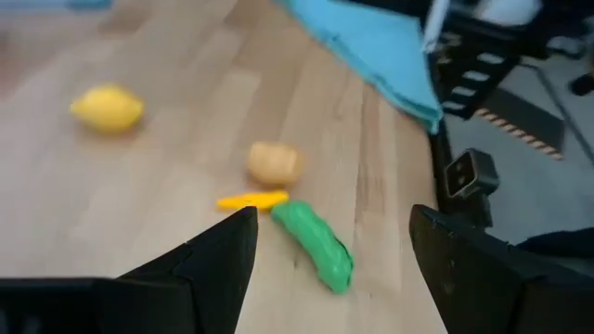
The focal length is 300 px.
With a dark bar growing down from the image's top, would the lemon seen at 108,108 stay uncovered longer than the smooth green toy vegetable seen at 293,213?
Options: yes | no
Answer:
no
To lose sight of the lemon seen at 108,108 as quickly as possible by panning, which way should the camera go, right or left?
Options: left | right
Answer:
right
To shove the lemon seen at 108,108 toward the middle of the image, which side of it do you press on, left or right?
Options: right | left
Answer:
left
